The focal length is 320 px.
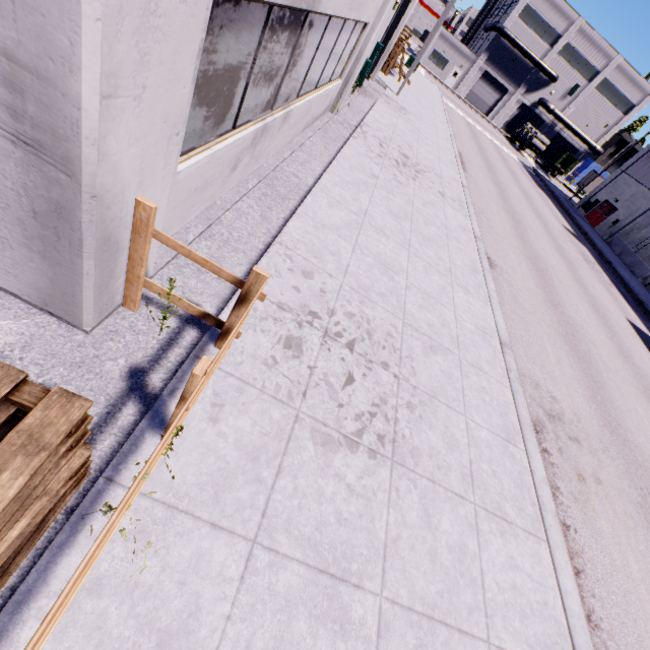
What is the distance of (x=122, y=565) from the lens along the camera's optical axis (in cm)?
215

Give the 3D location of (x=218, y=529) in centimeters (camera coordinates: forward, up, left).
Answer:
(253, -159, 83)

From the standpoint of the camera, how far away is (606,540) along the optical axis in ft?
17.3

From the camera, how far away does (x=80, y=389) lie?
8.99 feet

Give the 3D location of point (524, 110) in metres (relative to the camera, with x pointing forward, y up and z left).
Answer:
(53.41, 35.30, -32.79)

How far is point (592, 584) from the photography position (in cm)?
454

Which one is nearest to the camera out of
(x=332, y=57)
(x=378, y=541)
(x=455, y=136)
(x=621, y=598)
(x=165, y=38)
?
(x=165, y=38)

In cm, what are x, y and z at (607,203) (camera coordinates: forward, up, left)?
(3425, 1279, -2981)

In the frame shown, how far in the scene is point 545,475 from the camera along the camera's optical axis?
497cm

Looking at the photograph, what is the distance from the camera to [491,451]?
470cm

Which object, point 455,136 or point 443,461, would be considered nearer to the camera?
point 443,461

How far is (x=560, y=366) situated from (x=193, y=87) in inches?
386

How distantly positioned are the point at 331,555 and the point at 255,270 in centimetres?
253

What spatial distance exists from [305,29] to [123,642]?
7.10m

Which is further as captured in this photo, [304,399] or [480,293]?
[480,293]

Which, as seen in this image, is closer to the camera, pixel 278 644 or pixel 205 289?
pixel 278 644

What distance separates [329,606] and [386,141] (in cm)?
1329

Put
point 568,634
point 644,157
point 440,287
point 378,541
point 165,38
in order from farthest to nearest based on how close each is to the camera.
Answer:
point 644,157, point 440,287, point 568,634, point 378,541, point 165,38

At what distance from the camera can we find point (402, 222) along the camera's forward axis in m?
8.16

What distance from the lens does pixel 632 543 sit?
5.55m

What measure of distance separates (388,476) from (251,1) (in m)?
4.95

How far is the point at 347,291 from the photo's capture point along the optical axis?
206 inches

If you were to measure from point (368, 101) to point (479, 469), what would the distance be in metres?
16.7
